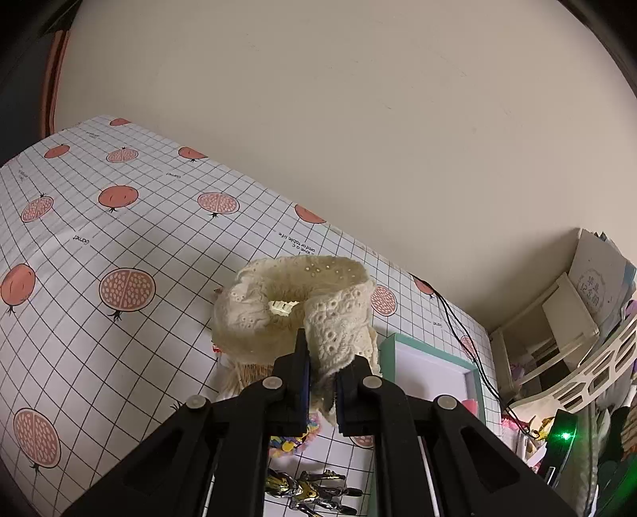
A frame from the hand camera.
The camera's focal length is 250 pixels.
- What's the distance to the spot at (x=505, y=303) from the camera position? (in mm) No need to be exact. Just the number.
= 538
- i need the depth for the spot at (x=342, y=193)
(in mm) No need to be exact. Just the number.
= 474
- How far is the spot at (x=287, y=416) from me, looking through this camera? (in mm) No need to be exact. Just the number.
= 67
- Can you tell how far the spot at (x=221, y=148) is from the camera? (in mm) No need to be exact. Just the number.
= 455
